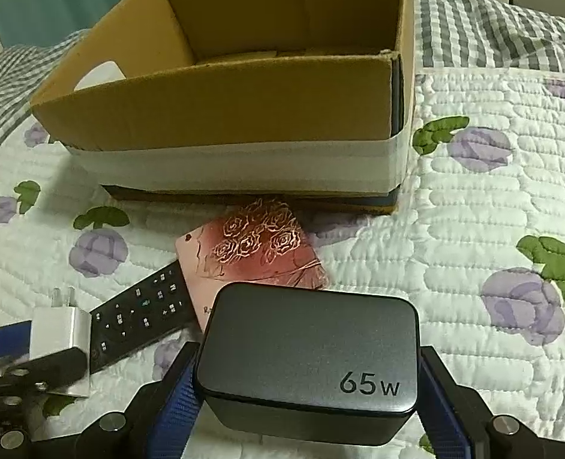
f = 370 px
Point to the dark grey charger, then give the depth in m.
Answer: (310, 360), 0.10 m
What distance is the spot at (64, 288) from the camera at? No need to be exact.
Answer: 0.23 m
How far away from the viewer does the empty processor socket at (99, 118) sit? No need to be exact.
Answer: This image doesn't seem to have an empty processor socket in it.
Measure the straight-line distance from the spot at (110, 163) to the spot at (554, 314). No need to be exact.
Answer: 0.27 m
